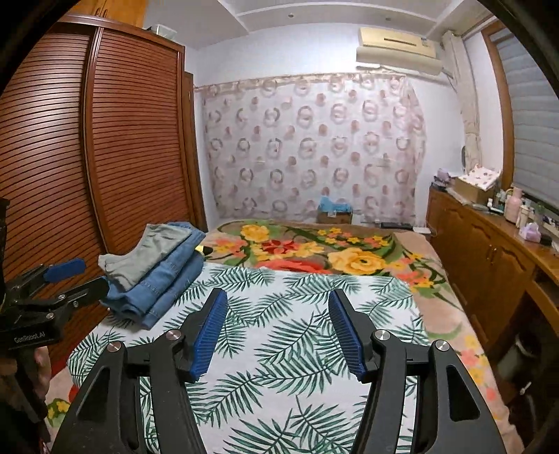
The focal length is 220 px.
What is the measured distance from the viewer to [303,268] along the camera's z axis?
1.01 meters

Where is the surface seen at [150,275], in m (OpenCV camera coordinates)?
(-0.255, 0.070, 0.398)

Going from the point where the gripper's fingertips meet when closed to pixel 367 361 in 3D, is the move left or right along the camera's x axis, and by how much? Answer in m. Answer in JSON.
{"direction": "right", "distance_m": 0.032}

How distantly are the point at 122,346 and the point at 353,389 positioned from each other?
30.0 cm

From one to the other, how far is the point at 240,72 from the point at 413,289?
233.6 cm

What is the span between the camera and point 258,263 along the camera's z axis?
1.06 m

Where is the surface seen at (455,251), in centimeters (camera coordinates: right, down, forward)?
(138.7, 8.6, 128.2)

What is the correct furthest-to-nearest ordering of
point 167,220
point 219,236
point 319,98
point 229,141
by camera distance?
point 229,141, point 319,98, point 219,236, point 167,220

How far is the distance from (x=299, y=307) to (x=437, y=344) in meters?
0.37

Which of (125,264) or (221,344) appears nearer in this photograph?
(221,344)

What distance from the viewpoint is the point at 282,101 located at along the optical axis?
1.79m

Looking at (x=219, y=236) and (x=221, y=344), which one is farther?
(x=219, y=236)

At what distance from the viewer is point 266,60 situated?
1.65 metres

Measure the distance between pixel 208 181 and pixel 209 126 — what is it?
0.61m

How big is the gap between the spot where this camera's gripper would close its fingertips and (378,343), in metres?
0.07

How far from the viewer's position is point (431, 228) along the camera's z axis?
1.71 metres

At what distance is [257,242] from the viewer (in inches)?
51.30

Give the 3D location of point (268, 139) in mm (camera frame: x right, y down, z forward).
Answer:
(-63, -965, 1968)

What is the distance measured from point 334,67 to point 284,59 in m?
0.49

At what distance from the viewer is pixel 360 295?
1.426 feet

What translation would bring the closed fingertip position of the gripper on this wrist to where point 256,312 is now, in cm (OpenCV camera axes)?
(-3.8, 10.3, 28.8)

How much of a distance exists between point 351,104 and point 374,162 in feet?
1.90

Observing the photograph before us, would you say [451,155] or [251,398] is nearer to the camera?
[251,398]

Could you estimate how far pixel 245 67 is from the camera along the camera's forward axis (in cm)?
171.8

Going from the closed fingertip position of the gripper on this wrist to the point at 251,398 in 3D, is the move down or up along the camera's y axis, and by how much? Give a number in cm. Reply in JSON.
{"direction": "down", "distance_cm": 18.1}

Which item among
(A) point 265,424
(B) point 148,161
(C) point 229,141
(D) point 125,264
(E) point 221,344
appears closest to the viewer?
(A) point 265,424

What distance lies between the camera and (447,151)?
1.50 metres
